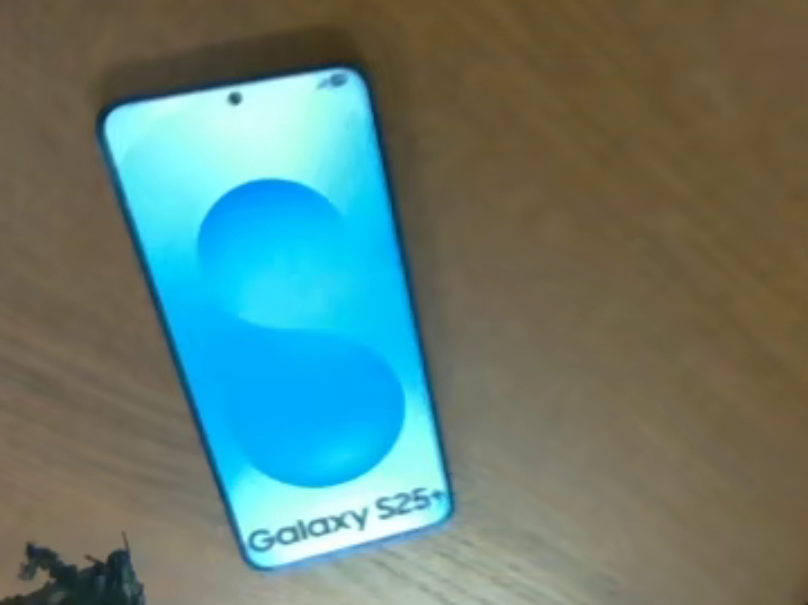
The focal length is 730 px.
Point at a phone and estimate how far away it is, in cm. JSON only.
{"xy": [248, 167], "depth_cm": 21.0}
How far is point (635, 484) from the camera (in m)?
0.294
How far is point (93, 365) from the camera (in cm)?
22.6
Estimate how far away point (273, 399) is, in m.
0.235
